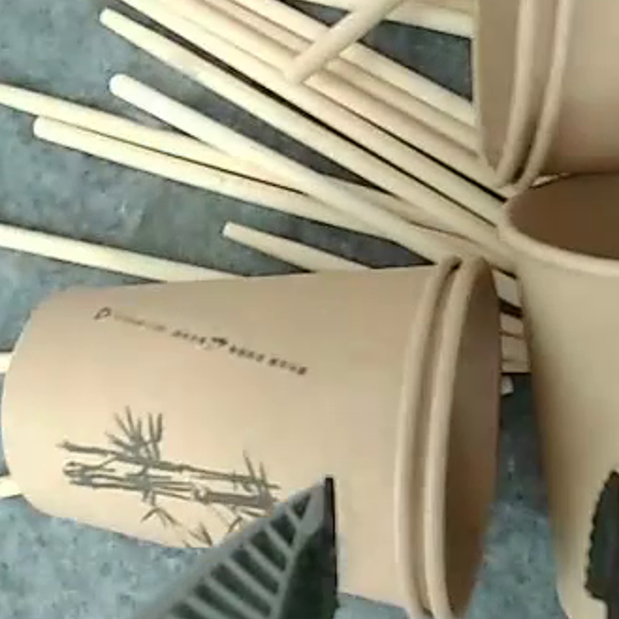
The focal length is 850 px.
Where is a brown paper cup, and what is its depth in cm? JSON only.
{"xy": [172, 409], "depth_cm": 16.0}
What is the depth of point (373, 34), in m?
0.216
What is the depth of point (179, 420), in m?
0.159
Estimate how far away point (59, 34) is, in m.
0.227
